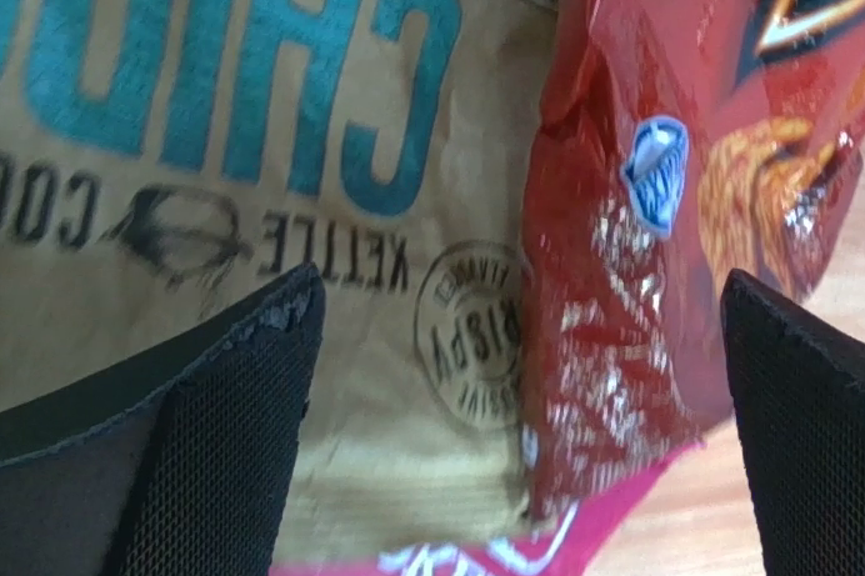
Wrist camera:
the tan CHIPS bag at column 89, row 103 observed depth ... 5.3 inches.
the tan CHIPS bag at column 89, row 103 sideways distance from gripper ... 2.8 inches left.
